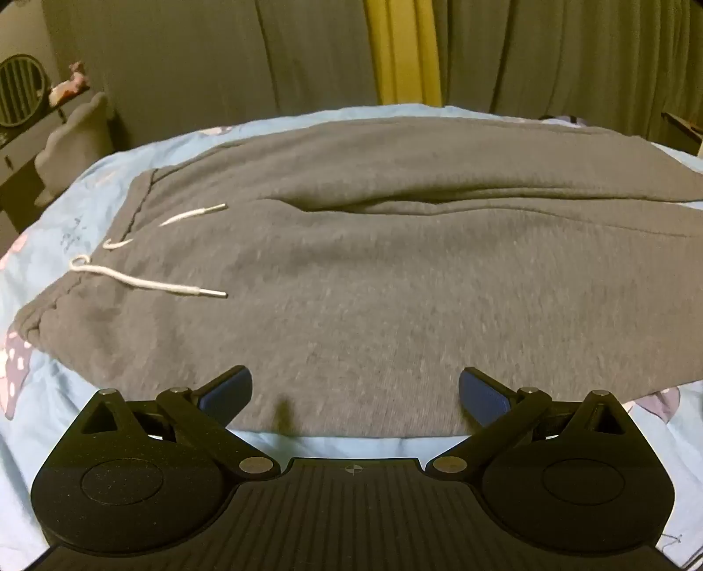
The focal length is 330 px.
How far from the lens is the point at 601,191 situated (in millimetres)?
253

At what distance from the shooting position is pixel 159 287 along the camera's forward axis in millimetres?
230

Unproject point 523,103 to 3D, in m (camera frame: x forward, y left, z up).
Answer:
(0.975, -0.636, 0.711)

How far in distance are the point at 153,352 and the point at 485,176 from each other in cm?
31.1

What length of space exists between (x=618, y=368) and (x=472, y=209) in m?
0.177

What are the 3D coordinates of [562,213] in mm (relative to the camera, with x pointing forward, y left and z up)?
(252, -190, 71)

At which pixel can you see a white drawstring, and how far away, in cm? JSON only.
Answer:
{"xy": [150, 281], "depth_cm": 23.4}

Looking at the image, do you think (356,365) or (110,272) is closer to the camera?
(356,365)

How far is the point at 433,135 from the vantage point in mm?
321

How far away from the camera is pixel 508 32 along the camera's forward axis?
788 mm

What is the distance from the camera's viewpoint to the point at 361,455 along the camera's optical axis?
0.156 m

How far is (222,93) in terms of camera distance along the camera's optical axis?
3.485 feet

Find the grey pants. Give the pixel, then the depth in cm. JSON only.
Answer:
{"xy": [374, 286], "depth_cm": 23.0}

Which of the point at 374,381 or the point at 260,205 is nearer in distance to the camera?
the point at 374,381

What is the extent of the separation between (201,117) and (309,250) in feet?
4.229

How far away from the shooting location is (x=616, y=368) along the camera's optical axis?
0.162 meters

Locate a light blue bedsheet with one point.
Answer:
(57, 246)

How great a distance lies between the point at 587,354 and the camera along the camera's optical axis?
173 mm

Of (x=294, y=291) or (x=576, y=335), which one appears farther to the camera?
(x=294, y=291)

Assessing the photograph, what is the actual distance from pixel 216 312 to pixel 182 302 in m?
0.032
